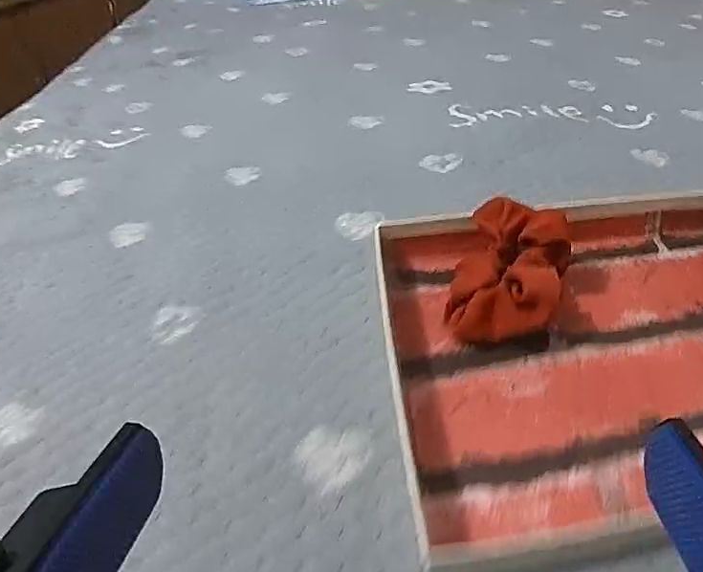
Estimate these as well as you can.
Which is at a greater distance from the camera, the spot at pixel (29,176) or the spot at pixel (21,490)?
the spot at pixel (29,176)
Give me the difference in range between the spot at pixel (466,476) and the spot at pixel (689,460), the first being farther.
182 mm
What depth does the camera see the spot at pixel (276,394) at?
333 mm
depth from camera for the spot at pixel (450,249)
401 mm
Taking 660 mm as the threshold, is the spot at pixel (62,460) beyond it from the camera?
no
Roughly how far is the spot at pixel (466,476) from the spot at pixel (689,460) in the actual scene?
192 mm
